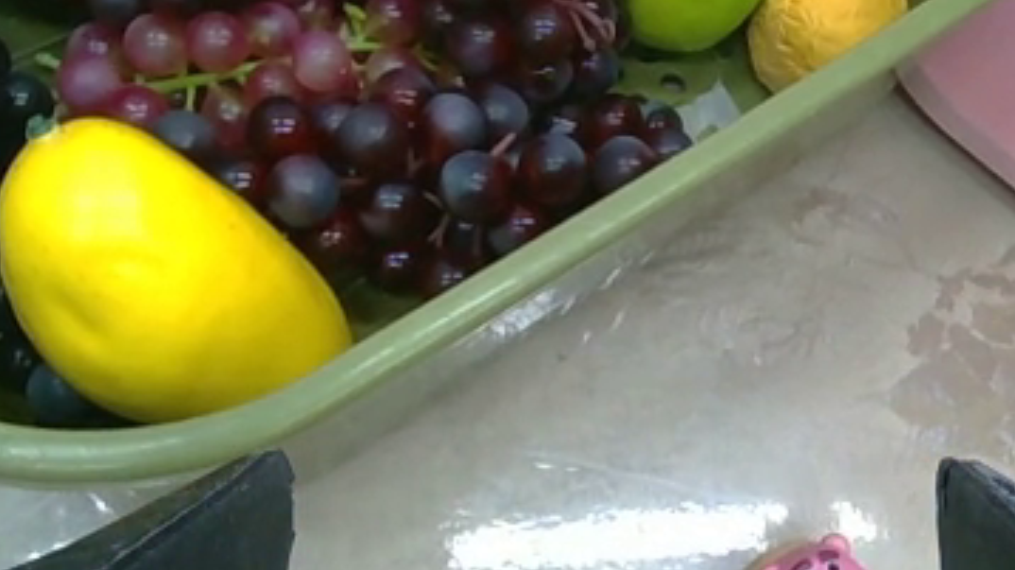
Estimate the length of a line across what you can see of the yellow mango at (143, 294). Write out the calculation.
Physical span ≈ 6.1 cm
Endpoints: (64, 381), (234, 195)
Span in the image = √((234 - 64)² + (381 - 195)²) = 252 px
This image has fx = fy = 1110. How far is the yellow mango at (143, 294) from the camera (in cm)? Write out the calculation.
Depth = focal length × physical span / span in the image = 1110 × 6.1 / 252 = 26.9 cm
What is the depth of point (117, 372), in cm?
26.6
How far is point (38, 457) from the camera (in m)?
0.190
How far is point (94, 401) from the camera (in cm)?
27.6
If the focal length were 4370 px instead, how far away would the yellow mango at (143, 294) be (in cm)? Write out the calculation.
Depth = focal length × physical span / span in the image = 4370 × 6.1 / 252 = 105.8 cm
